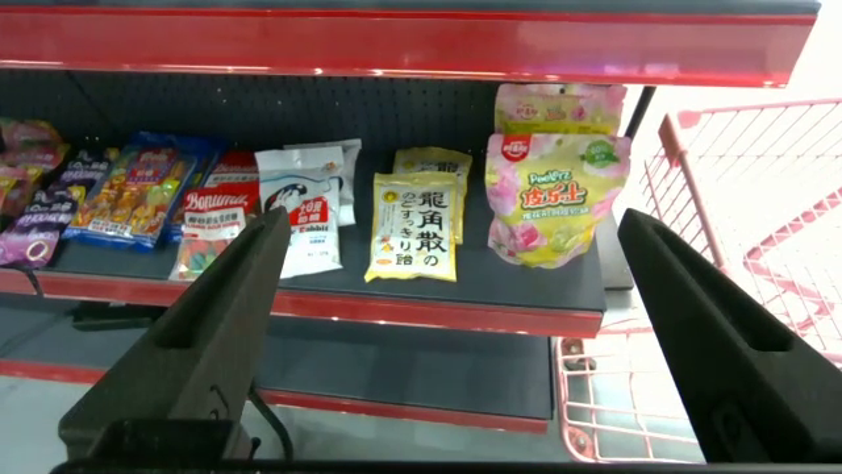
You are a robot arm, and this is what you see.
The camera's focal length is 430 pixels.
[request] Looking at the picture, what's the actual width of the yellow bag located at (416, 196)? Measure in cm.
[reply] About 12.2 cm
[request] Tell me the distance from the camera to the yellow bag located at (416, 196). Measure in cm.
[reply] About 68.1 cm
